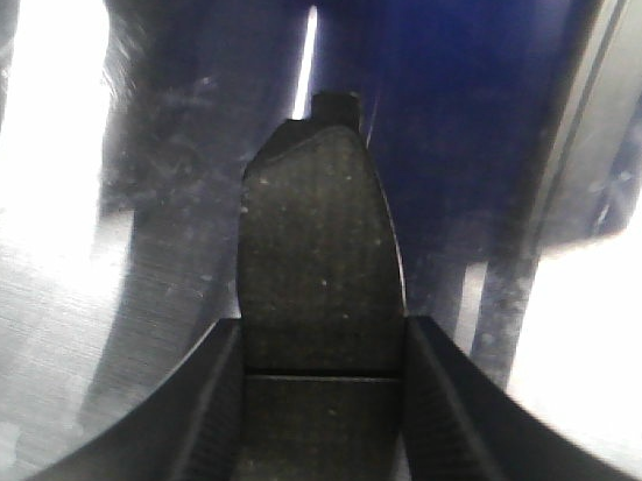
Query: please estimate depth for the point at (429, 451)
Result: Close to 9.9 cm.
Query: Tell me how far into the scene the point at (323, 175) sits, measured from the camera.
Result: The camera is 11.7 cm from the point at (323, 175).
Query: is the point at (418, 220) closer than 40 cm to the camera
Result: Yep.
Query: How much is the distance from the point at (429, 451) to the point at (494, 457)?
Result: Looks like 3.0 cm.
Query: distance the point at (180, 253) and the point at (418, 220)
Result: About 13.1 cm apart.
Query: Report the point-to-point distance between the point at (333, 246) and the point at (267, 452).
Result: Roughly 4.3 cm in a straight line.
